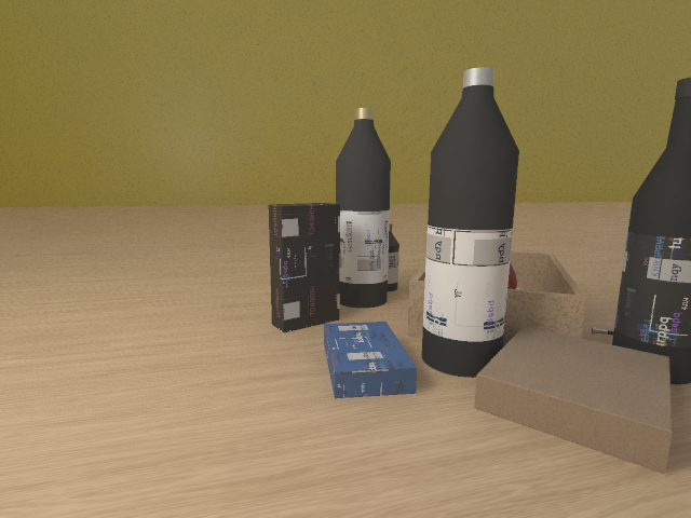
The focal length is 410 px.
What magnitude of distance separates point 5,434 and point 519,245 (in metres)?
1.299

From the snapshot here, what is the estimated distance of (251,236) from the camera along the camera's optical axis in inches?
57.33

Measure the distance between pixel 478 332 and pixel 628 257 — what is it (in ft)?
0.602

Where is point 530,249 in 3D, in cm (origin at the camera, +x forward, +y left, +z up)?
(122.7, -55.7, 2.8)

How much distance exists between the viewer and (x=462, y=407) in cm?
37.1

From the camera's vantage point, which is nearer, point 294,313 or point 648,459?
point 648,459

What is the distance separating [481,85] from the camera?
400 millimetres

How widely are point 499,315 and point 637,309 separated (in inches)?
5.68

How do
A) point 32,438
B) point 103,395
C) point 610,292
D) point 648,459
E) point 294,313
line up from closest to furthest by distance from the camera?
point 648,459, point 32,438, point 103,395, point 294,313, point 610,292

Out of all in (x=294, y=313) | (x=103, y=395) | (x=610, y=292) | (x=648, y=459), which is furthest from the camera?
(x=610, y=292)

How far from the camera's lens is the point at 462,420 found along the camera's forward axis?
0.351m

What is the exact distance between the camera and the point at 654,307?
41.2cm

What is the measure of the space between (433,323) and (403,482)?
190 millimetres

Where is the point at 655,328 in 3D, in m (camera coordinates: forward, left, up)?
(0.414, -0.315, -0.071)

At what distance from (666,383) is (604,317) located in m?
0.296

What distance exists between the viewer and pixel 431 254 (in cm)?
43.4

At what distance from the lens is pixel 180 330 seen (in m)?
0.552

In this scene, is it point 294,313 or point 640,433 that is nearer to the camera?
point 640,433

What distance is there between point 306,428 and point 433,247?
0.714 feet

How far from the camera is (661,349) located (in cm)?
41.4

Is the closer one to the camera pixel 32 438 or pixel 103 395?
pixel 32 438

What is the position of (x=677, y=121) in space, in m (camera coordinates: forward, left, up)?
(0.400, -0.326, 0.135)

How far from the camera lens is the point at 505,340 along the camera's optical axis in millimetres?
496
